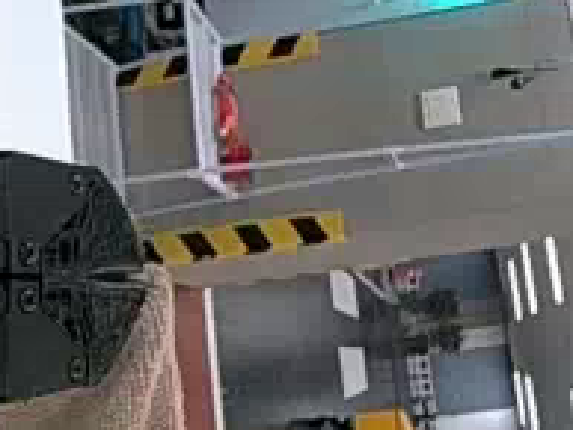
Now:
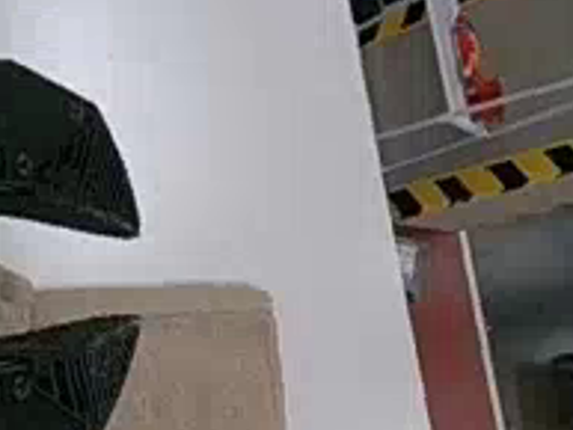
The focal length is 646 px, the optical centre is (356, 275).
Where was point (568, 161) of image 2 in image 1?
[311, 233]
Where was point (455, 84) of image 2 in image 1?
[209, 142]
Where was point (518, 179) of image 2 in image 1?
[262, 243]
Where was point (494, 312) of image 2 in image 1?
[232, 376]
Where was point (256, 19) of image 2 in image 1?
out of view
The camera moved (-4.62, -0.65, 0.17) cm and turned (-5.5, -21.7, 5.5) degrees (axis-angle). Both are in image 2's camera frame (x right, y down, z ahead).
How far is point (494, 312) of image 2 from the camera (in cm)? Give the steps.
In image 1: (232, 376)
Lens distortion: small
Without the rotation = (232, 376) rotated by (5.5, 21.7, -5.5) degrees = (487, 312)
Parallax in x = 487 - 494 = -7 px, too small to triangulate
Depth by eye ≈ 334.5 cm
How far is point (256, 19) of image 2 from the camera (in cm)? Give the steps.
In image 1: out of view, so can't triangulate
Depth by eye ≈ 42.8 cm
